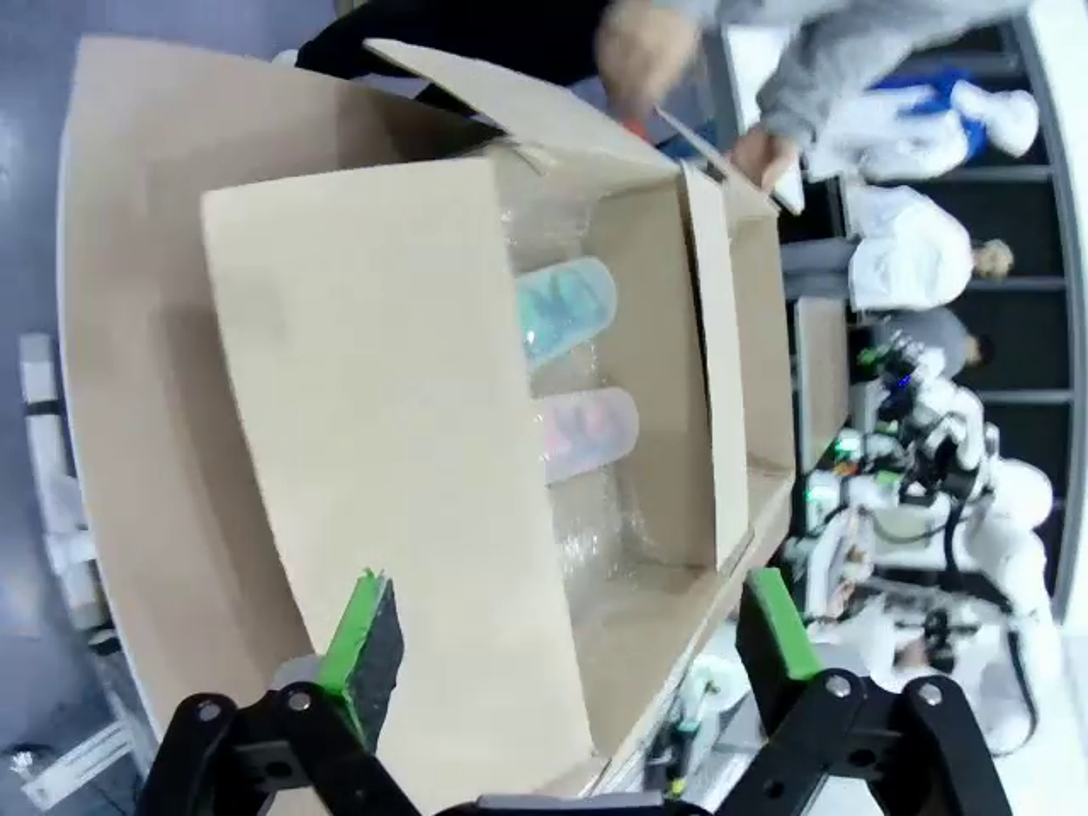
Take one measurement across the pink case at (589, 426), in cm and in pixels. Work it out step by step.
Physical size ≈ 6.5 cm
Edges: (584, 390), (595, 470)
Apparent size = sqrt((595 - 584)^2 + (470 - 390)^2) = 81 px
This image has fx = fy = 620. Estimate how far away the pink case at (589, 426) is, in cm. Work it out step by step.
Distance from the camera = focal length * physical size / apparent size = 620 * 6.5 / 81 = 49.8 cm
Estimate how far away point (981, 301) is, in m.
3.637
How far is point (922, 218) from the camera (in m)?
2.604
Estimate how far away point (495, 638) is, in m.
0.288
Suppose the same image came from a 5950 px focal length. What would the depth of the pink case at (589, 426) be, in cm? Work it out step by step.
Distance from the camera = focal length * physical size / apparent size = 5950 * 6.5 / 81 = 477.5 cm
